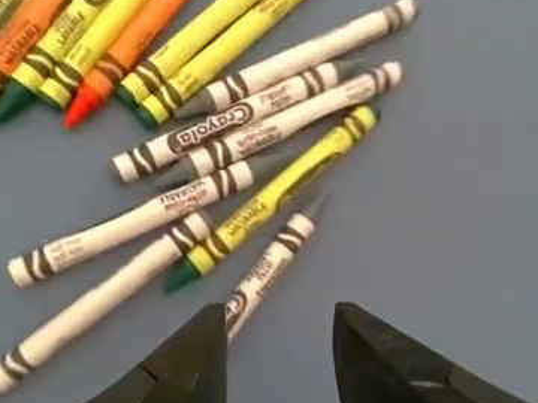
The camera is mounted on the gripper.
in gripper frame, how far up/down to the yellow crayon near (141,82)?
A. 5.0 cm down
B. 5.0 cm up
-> B
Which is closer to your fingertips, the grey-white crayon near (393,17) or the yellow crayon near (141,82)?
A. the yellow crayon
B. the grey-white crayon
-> A
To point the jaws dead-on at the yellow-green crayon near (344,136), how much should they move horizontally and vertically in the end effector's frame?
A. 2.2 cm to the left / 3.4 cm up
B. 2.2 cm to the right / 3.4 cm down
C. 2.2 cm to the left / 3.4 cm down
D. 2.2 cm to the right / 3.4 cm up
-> D
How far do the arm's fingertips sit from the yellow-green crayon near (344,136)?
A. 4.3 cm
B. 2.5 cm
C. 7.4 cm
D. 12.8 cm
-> C
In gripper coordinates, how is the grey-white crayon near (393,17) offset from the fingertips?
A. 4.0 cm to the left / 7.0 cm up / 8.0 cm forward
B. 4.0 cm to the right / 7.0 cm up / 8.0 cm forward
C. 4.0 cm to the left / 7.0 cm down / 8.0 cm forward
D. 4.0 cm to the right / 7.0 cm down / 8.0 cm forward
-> B
